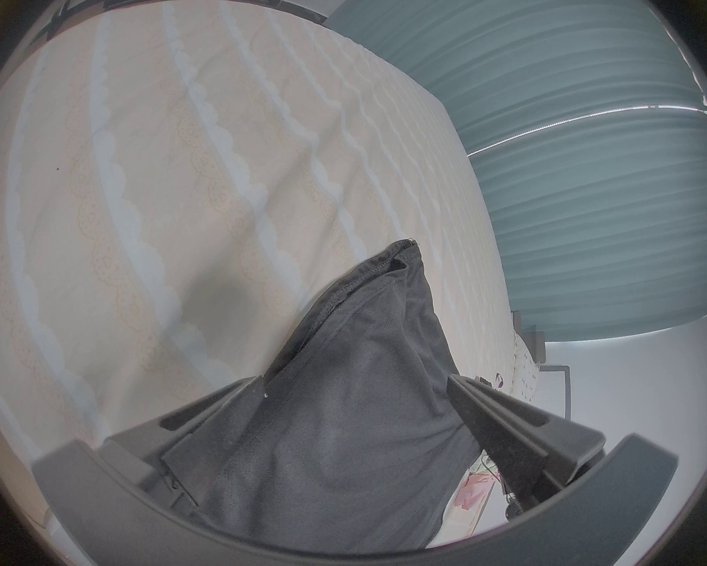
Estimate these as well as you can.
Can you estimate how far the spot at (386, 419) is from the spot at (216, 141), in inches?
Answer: 11.2
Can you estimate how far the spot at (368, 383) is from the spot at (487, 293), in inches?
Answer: 24.3
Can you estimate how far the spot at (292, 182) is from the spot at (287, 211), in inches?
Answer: 1.1
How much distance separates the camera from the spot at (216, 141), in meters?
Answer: 0.107
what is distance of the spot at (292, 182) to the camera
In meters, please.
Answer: 0.148
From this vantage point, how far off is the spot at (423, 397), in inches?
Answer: 8.8
